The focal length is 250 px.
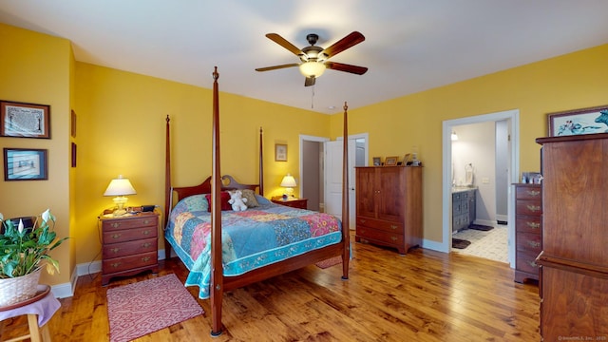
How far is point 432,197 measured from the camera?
4309mm

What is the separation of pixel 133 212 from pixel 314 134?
3755mm

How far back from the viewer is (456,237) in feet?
16.4

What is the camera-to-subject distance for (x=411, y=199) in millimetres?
4176

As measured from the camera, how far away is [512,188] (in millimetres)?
3301

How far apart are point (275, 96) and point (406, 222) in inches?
123

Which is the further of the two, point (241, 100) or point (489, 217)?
point (489, 217)

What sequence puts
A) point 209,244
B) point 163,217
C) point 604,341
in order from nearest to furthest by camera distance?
point 604,341, point 209,244, point 163,217

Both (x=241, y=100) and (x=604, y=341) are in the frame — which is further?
(x=241, y=100)

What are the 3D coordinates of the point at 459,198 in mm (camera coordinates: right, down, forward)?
(3290, 573, 5379)

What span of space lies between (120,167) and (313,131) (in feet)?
12.0

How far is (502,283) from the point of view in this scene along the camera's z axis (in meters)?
2.95

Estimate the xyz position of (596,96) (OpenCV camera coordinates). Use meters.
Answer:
(3.27, -0.83, 2.84)

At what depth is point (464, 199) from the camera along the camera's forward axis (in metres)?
5.58

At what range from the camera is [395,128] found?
478cm

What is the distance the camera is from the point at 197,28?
2.47 m

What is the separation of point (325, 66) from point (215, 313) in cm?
249

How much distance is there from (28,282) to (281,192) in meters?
3.88

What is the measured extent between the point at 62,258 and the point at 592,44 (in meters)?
6.16

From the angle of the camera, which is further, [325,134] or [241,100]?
[325,134]

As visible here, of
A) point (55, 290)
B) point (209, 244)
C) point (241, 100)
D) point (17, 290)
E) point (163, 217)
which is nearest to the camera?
point (17, 290)

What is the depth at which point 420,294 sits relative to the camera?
2.71 m

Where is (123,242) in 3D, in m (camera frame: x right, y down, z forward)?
(-2.15, 0.86, 3.04)
